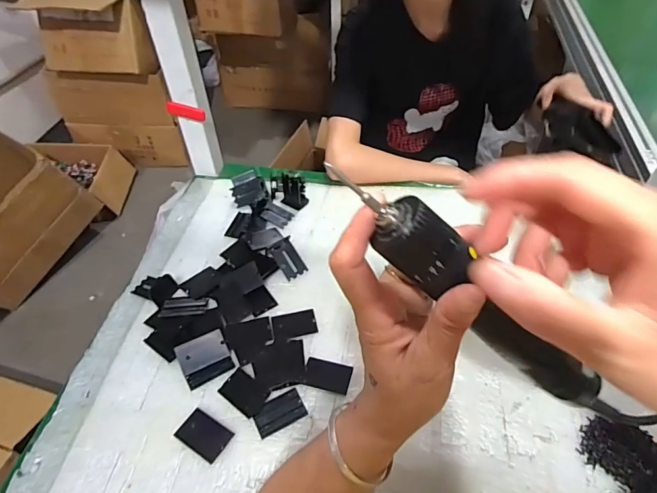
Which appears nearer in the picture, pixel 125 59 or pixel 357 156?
pixel 357 156

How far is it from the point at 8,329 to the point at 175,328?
1.415 meters

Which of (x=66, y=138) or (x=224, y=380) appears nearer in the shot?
(x=224, y=380)

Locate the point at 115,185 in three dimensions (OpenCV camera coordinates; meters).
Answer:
(-0.914, -0.261, 1.904)

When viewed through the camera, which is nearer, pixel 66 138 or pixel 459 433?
pixel 459 433

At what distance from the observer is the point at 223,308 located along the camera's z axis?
0.568 meters

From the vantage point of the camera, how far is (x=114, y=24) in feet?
5.460

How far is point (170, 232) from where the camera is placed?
26.55 inches

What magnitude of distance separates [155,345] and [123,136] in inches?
65.19

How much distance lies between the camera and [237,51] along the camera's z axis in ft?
7.038

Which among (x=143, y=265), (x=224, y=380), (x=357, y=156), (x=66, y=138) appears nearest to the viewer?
(x=224, y=380)

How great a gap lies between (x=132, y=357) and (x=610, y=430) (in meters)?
0.552

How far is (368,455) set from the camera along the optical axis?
0.891ft

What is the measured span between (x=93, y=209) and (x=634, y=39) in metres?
2.665

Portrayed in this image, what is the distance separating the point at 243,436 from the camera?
1.514 ft

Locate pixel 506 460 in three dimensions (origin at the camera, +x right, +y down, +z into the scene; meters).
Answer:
(0.185, 0.222, 0.438)

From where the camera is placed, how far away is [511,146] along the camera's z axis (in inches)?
71.14

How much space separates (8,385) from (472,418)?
52.06 inches

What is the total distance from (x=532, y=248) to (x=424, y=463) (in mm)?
337

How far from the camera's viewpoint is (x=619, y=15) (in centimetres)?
219.0

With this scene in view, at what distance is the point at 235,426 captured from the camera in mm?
466

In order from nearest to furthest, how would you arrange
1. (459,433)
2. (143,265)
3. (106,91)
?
(459,433) < (143,265) < (106,91)

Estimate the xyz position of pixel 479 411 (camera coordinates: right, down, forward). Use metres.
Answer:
(0.170, 0.185, 0.475)
